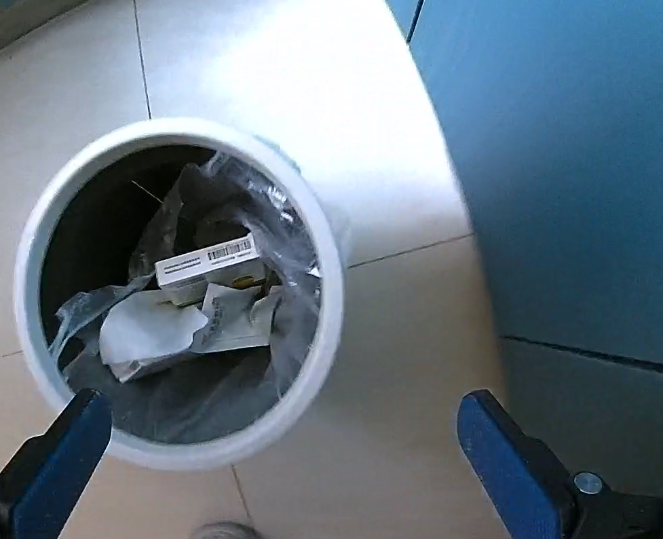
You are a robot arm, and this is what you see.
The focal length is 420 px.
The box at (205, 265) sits 13.3 inches from the camera.
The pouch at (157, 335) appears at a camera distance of 12.7 inches.
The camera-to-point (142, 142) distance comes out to 10.5 inches.
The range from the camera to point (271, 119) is 20.6 inches.
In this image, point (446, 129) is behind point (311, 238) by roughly 6.3 inches.
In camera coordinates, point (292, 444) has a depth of 19.9 inches.
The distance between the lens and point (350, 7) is 20.9 inches.
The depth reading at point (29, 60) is 20.4 inches.
